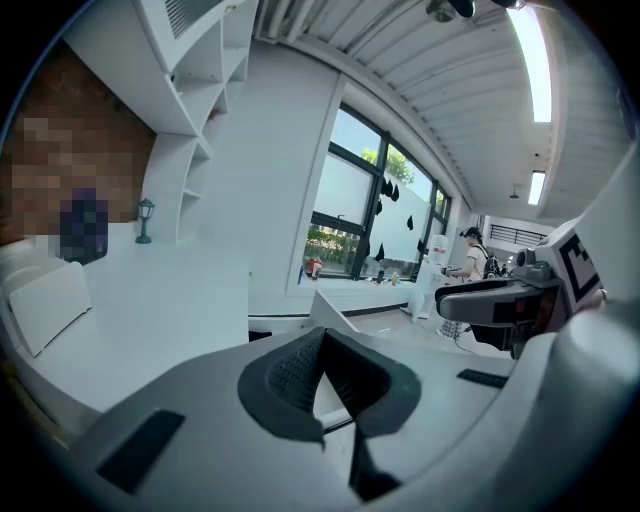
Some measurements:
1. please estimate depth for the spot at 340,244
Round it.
188 centimeters
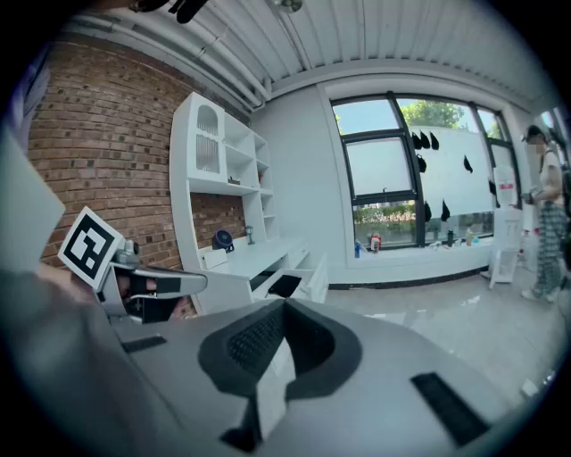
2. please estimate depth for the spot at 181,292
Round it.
14 centimeters
